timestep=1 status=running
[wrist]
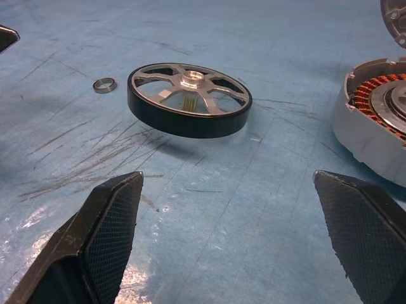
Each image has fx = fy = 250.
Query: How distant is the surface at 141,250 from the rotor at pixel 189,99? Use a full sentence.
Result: A straight line from the rotor at pixel 189,99 to the surface at 141,250 would be 108mm long.
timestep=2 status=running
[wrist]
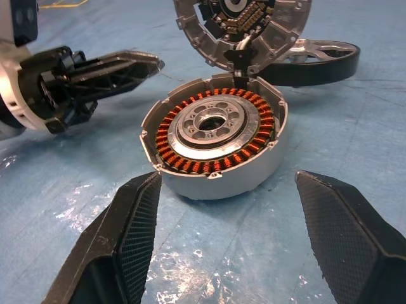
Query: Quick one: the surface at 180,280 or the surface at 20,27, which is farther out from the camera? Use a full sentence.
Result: Of the surface at 20,27 and the surface at 180,280, the camera is farther from the surface at 20,27.
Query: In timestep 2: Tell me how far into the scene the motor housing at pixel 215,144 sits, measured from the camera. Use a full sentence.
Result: The camera is separated from the motor housing at pixel 215,144 by 149mm.
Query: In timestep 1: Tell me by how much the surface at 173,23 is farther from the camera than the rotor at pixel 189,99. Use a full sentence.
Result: Subtracting the depth of the rotor at pixel 189,99 from that of the surface at 173,23 gives 135mm.
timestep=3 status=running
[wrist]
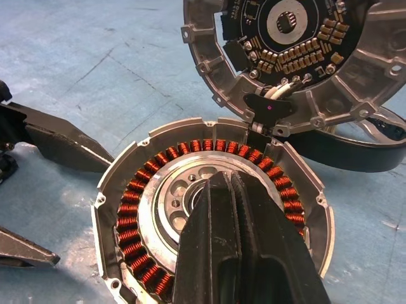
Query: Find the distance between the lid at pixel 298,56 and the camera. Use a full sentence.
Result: The lid at pixel 298,56 has a depth from the camera of 101mm.
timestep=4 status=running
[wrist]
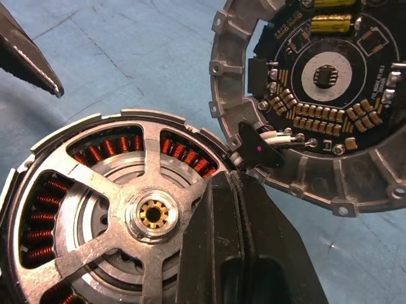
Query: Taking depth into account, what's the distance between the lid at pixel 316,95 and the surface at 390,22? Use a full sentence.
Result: The lid at pixel 316,95 and the surface at 390,22 are 27mm apart.
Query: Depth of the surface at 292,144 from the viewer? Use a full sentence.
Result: The camera sees the surface at 292,144 at a depth of 92mm.
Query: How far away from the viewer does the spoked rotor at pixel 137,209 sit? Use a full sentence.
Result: The distance between the lens and the spoked rotor at pixel 137,209 is 87mm.
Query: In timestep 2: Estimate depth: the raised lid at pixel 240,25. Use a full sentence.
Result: The range from the camera to the raised lid at pixel 240,25 is 163mm.
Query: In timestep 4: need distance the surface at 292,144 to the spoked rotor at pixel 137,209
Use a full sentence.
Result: The spoked rotor at pixel 137,209 lies at a distance from the surface at 292,144 of about 60mm.
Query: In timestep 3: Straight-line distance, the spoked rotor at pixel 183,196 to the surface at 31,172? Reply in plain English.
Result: Straight-line distance, the spoked rotor at pixel 183,196 to the surface at 31,172: 110mm.
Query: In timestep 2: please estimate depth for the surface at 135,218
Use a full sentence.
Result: Seen from the camera, the surface at 135,218 lies at a depth of 72mm.
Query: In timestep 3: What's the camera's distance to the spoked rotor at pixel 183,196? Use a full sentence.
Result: Seen from the camera, the spoked rotor at pixel 183,196 lies at a depth of 105mm.
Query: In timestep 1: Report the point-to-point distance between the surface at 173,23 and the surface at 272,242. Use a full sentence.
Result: The vector from the surface at 173,23 to the surface at 272,242 has a length of 295mm.
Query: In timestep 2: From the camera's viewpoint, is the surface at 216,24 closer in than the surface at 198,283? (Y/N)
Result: N.
